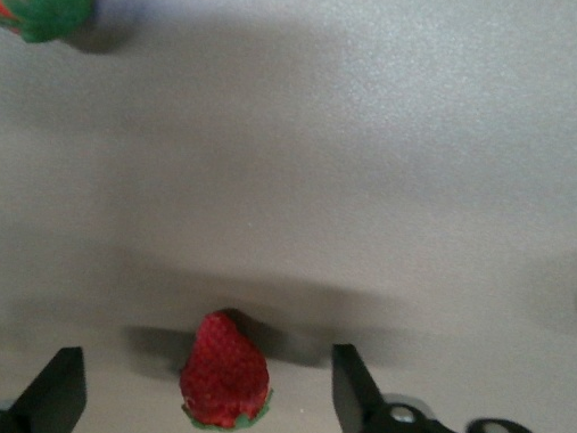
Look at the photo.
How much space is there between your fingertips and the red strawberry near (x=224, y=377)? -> 2.3 centimeters.
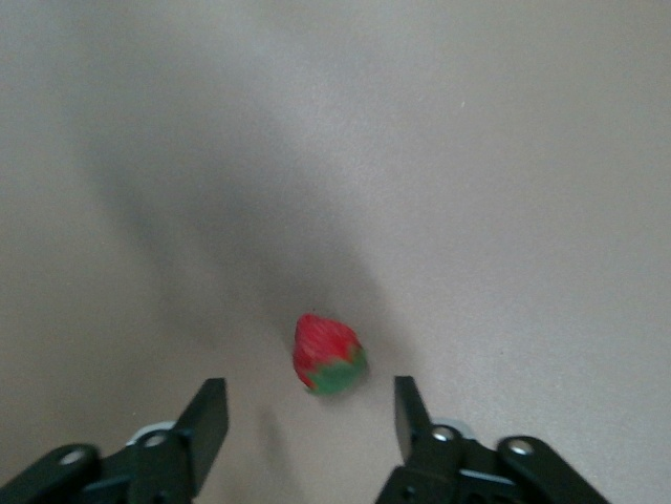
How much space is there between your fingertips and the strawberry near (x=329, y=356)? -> 1.9 centimeters.
